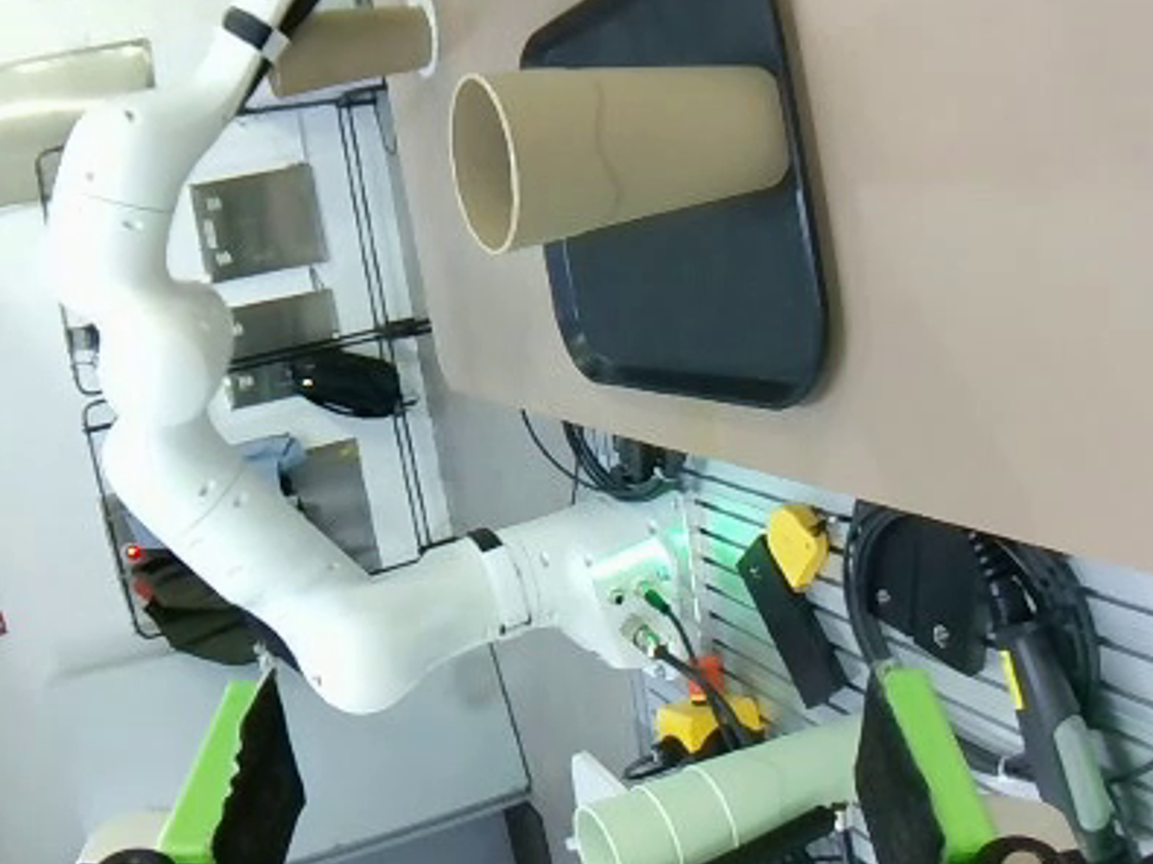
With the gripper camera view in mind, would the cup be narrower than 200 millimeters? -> yes
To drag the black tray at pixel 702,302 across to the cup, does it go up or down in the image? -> up
